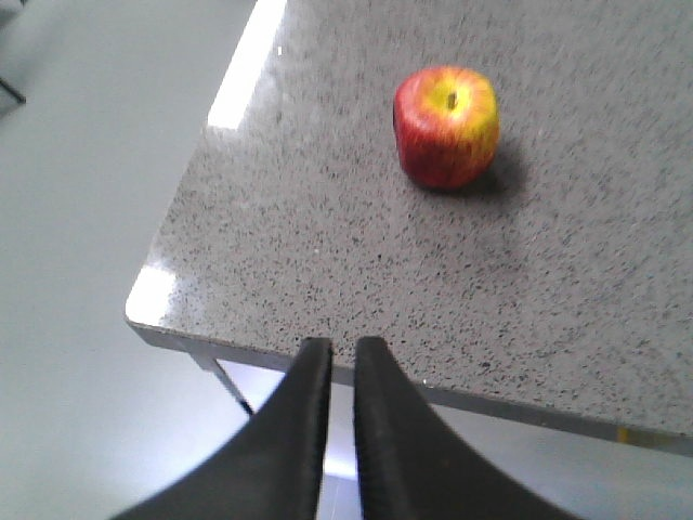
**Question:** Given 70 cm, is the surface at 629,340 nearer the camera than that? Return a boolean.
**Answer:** true

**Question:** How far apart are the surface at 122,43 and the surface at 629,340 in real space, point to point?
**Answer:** 177.9 cm

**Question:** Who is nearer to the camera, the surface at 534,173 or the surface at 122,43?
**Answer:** the surface at 534,173

